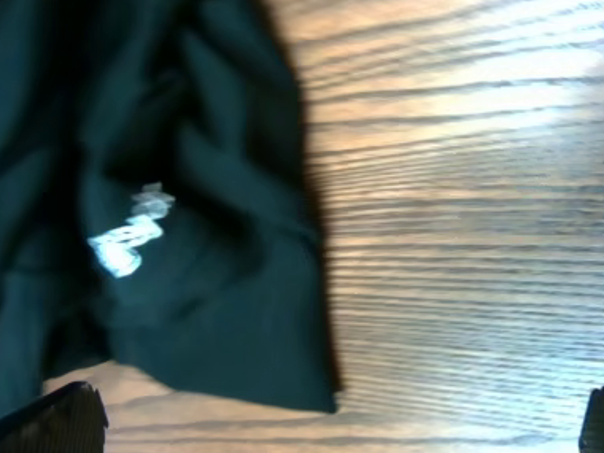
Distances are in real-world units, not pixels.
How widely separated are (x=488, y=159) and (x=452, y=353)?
0.075 metres

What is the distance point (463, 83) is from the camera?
16.5 centimetres

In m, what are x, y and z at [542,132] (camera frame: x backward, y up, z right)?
(-0.156, 0.029, 0.076)

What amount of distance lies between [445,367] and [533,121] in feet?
0.319

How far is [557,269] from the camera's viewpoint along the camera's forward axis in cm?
16.4

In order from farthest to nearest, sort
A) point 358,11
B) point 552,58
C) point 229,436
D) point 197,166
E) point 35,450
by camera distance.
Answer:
1. point 229,436
2. point 197,166
3. point 358,11
4. point 552,58
5. point 35,450

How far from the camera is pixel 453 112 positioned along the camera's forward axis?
0.555 feet

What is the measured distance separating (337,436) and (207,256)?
0.104m

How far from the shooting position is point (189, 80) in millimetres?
197

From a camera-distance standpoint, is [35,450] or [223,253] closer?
[35,450]

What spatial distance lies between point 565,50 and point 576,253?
0.208 feet

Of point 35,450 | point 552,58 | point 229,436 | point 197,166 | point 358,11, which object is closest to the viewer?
point 35,450

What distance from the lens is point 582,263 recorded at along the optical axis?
15.9 centimetres

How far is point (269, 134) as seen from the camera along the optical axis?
19.4cm

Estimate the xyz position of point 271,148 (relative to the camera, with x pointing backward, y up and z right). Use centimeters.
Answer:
(-19.4, 2.9, -1.1)

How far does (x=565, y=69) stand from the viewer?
14.8 centimetres

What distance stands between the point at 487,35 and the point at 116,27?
0.441 ft

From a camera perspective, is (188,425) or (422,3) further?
(188,425)

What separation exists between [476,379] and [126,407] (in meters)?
0.216

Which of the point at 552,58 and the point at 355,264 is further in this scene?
the point at 355,264

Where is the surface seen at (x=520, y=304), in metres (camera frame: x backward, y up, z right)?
(-0.173, -0.027, 0.076)

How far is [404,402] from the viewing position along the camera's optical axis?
0.687 ft

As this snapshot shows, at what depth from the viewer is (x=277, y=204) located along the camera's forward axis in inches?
7.64
